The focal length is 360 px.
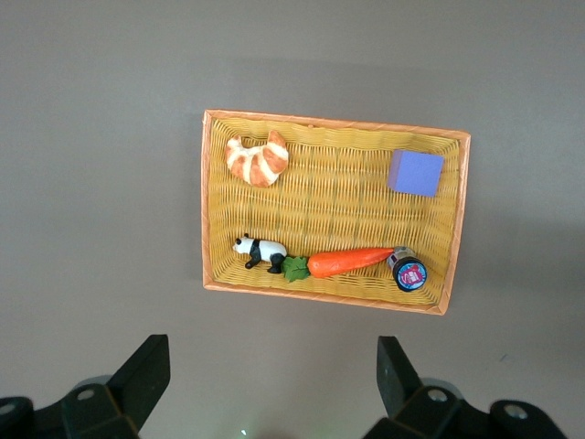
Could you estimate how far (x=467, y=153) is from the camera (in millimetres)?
510

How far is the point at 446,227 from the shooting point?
21.50 inches

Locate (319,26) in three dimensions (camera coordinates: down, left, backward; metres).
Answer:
(-0.310, -0.038, -0.553)

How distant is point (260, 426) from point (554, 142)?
723 mm

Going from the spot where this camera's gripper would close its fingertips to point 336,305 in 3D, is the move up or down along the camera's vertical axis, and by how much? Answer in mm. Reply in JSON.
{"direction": "down", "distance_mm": 83}

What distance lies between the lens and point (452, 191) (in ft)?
1.754

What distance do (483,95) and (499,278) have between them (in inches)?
11.98

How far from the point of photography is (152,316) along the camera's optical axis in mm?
662

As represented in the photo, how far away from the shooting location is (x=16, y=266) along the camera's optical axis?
2.173 ft

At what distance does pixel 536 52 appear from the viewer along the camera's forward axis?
0.537 metres

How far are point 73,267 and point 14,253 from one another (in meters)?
0.117

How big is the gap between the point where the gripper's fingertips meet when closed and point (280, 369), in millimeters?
541

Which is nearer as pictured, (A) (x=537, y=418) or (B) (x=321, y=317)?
(A) (x=537, y=418)

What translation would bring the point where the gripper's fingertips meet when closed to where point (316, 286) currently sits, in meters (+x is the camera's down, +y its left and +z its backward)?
(0.042, -0.045, -0.421)

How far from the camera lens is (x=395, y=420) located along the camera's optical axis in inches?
3.47

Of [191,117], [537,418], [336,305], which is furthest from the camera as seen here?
[336,305]

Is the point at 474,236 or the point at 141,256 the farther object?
the point at 141,256

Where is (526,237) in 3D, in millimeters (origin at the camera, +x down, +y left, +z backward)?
(23, -385, -587)

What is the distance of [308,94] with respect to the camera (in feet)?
1.878

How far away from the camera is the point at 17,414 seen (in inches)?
3.73

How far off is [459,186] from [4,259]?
81.3cm

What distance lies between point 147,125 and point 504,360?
2.457 ft

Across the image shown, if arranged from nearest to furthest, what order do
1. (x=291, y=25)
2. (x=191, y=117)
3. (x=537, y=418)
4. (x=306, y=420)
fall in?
(x=537, y=418) < (x=291, y=25) < (x=191, y=117) < (x=306, y=420)

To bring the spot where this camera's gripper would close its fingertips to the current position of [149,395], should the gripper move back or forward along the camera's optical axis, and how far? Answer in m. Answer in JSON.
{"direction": "back", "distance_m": 0.033}

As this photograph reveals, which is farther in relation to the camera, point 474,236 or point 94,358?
point 94,358

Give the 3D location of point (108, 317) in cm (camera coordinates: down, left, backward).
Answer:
(17.9, 35.6, -66.8)

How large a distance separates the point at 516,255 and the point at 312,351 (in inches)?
15.46
